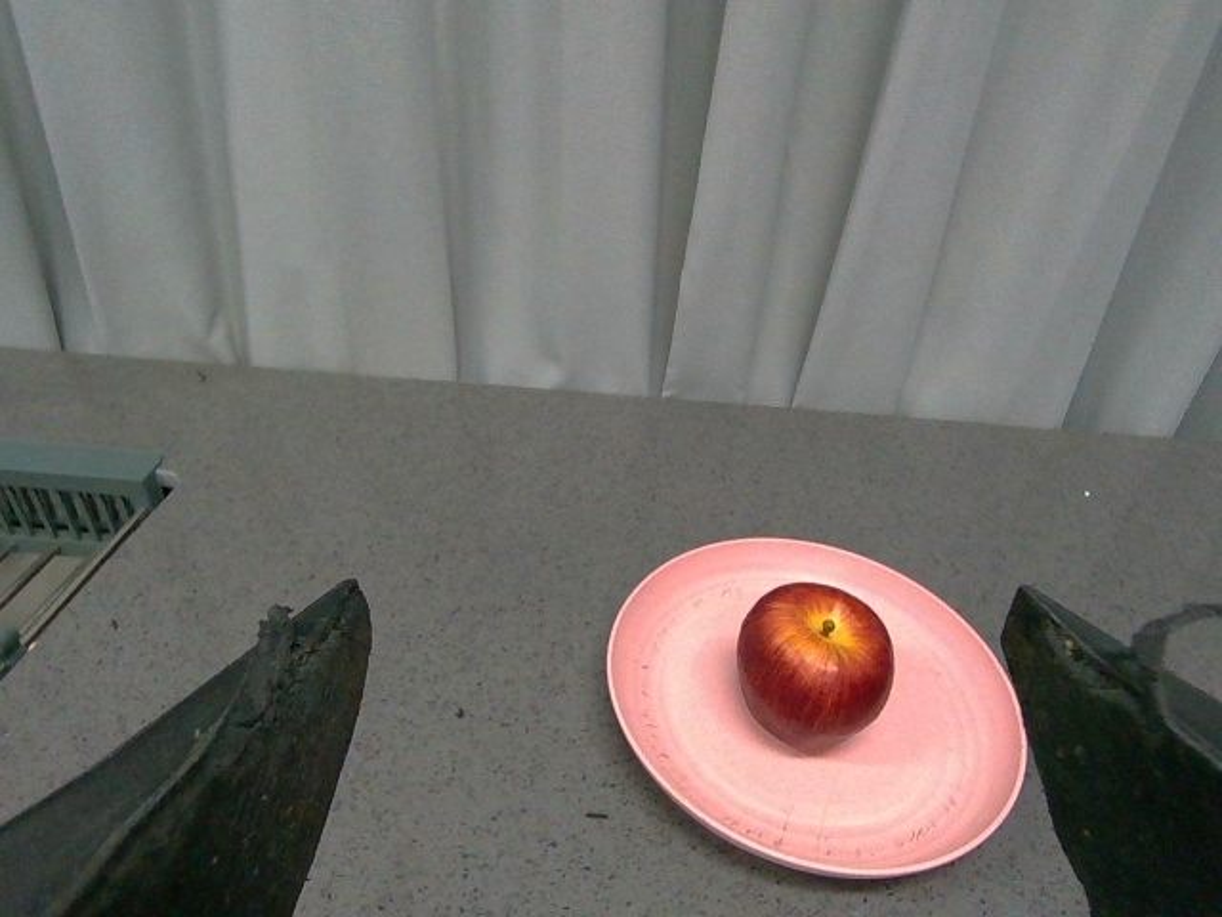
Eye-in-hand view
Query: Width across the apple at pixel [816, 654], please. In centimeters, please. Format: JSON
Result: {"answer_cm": 7.6}
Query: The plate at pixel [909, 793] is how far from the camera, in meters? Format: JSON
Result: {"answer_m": 0.386}
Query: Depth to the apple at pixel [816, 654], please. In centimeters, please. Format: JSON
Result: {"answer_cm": 37.1}
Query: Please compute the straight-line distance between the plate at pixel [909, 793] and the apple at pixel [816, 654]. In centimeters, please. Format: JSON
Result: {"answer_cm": 9.2}
